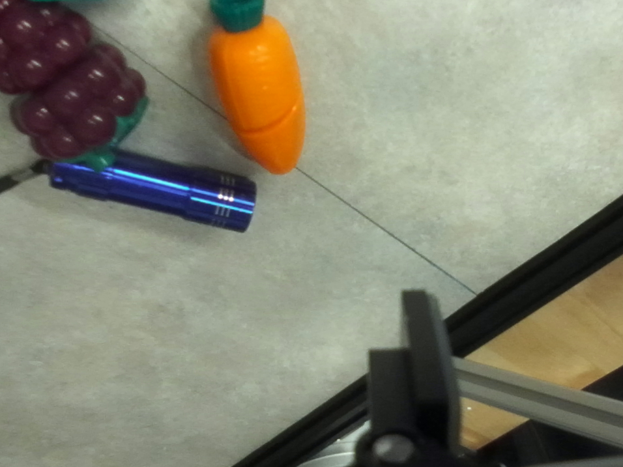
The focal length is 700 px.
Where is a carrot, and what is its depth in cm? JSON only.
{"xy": [259, 88], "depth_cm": 27.1}
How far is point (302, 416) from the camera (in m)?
0.490
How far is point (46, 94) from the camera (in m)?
0.252
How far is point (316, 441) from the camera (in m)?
0.507
